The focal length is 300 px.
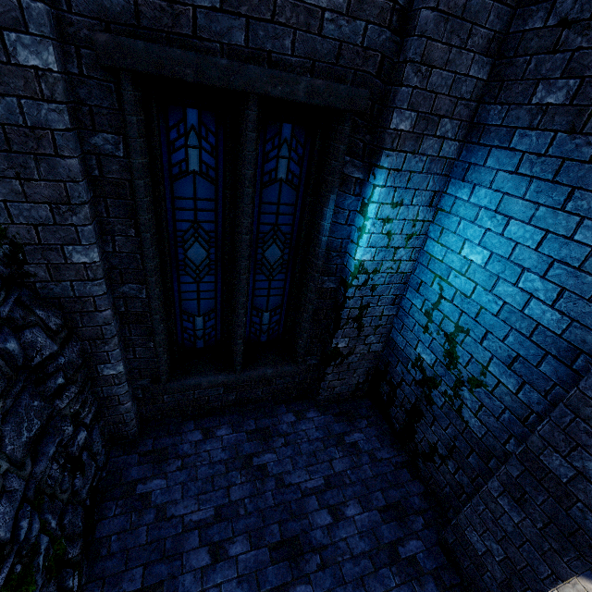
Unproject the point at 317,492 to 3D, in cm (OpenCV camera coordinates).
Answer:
(30, 268, 404)

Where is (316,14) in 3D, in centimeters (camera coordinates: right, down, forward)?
(18, -245, 258)

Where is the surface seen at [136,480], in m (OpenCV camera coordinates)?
(-2.08, 2.40, 3.85)

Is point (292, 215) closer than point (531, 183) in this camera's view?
No

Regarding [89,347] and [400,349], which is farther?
[400,349]

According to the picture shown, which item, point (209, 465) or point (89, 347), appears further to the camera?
point (209, 465)

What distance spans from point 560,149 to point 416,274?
6.70ft

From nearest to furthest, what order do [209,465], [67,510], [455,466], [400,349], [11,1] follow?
1. [11,1]
2. [67,510]
3. [455,466]
4. [209,465]
5. [400,349]

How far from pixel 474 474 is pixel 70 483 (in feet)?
14.9

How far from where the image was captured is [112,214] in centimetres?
291

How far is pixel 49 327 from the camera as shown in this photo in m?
2.83

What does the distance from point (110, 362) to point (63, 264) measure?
1.29 metres

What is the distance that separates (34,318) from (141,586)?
2907mm

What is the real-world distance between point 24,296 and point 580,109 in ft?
16.7

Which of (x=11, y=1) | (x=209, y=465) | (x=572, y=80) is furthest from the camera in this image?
(x=209, y=465)

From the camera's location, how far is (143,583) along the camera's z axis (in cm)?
306

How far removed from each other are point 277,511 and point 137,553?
160 cm

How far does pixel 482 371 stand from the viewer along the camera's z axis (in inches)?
134

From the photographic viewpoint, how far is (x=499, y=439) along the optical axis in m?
3.25

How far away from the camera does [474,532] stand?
3.24 metres

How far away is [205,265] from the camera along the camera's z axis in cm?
388

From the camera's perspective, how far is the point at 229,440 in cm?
448

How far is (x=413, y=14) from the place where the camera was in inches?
106
